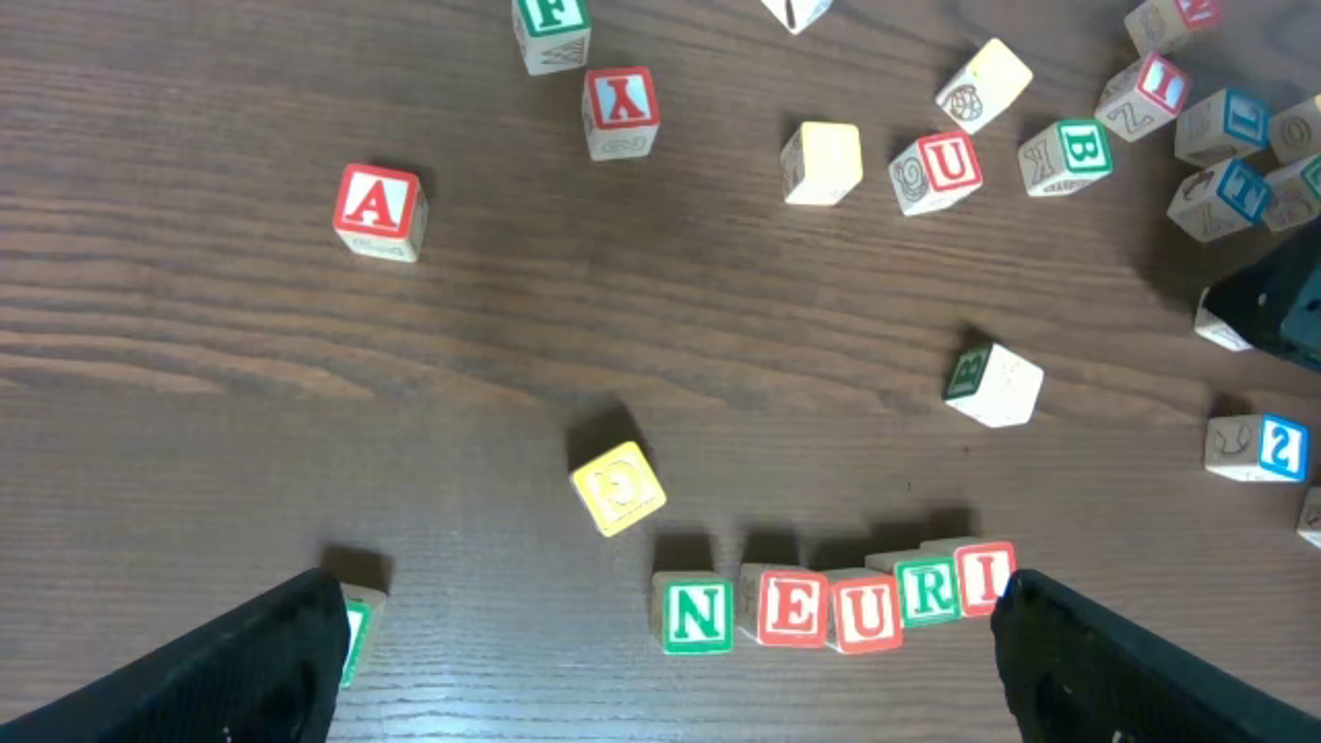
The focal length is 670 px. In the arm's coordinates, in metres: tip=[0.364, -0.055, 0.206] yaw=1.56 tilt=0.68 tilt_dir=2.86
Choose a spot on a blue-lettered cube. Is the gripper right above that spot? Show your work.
Blue-lettered cube: at (1260, 444)
Spot straight below the gripper: (561, 537)
Error right in the image ≈ 0.355 m
Error up in the image ≈ 0.048 m
Image right, in the arm's axes = (cos(yaw), sin(yaw)) = (cos(1.56), sin(1.56)) = (0.011, 1.000)
Image up, in the arm's axes = (-sin(yaw), cos(yaw)) = (-1.000, 0.011)
Move = error right · image right + error up · image up = 0.355 · (0.011, 1.000) + 0.048 · (-1.000, 0.011) = (-0.044, 0.356) m
Goal = tip + move = (0.364, -0.055) + (-0.044, 0.356) = (0.320, 0.301) m
Distance to move = √((-0.044)² + 0.356²) = 0.359 m
Lined up (within 0.02 m)? 0.359 ≥ 0.02, so no
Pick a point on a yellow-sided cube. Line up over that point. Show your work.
Yellow-sided cube: at (616, 483)
Spot straight below the gripper: (561, 537)
Error right in the image ≈ 0.020 m
Error up in the image ≈ 0.023 m
Image right, in the arm's axes = (cos(yaw), sin(yaw)) = (cos(1.56), sin(1.56)) = (0.011, 1.000)
Image up, in the arm's axes = (-sin(yaw), cos(yaw)) = (-1.000, 0.011)
Move = error right · image right + error up · image up = 0.020 · (0.011, 1.000) + 0.023 · (-1.000, 0.011) = (-0.023, 0.020) m
Goal = tip + move = (0.364, -0.055) + (-0.023, 0.020) = (0.341, -0.035) m
Distance to move = √((-0.023)² + 0.020²) = 0.030 m
Lined up before moving (within 0.02 m)? 0.030 ≥ 0.02, so no
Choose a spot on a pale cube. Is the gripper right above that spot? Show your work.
Pale cube: at (997, 380)
Spot straight below the gripper: (561, 537)
Error right in the image ≈ 0.202 m
Error up in the image ≈ 0.074 m
Image right, in the arm's axes = (cos(yaw), sin(yaw)) = (cos(1.56), sin(1.56)) = (0.011, 1.000)
Image up, in the arm's axes = (-sin(yaw), cos(yaw)) = (-1.000, 0.011)
Move = error right · image right + error up · image up = 0.202 · (0.011, 1.000) + 0.074 · (-1.000, 0.011) = (-0.072, 0.203) m
Goal = tip + move = (0.364, -0.055) + (-0.072, 0.203) = (0.292, 0.148) m
Distance to move = √((-0.072)² + 0.203²) = 0.215 m
Lined up (within 0.02 m)? 0.215 ≥ 0.02, so no
